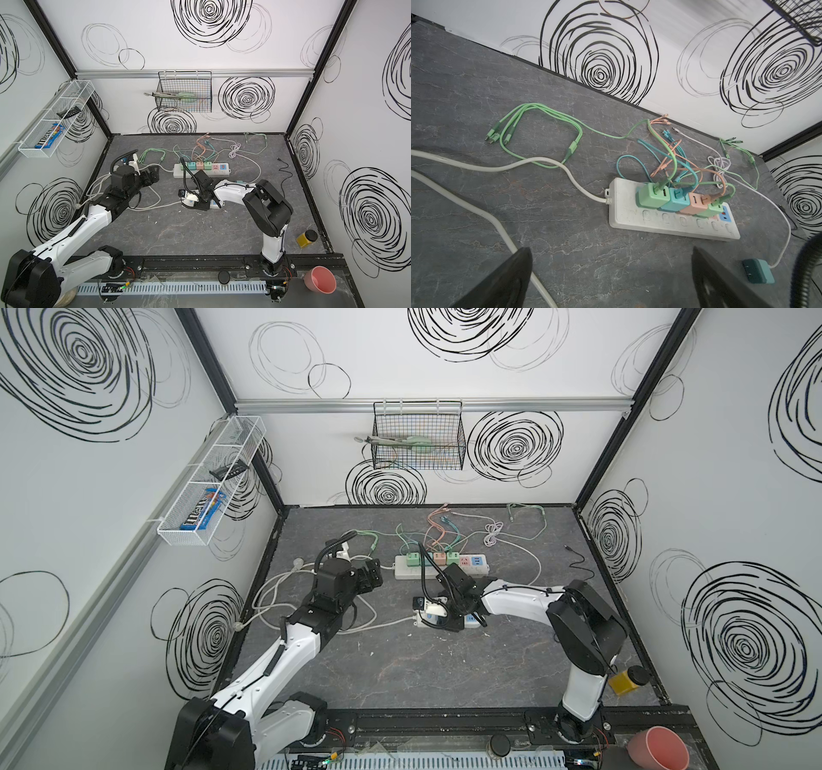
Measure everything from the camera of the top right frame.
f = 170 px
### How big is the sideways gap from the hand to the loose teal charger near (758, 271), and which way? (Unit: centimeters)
Seen from the wrist camera, the loose teal charger near (758, 271) is offset from the fingertips by 30.5 cm to the right.

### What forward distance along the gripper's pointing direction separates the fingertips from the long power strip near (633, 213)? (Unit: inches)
Counting only the direction the gripper points, the long power strip near (633, 213) is ahead of the jaw tips by 6.3 in.

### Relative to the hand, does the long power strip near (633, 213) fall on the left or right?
Compared with the jaws, the long power strip near (633, 213) is off to the right.

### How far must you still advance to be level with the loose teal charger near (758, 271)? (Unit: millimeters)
For the fingertips to be even with the loose teal charger near (758, 271), the arm must advance 153 mm.

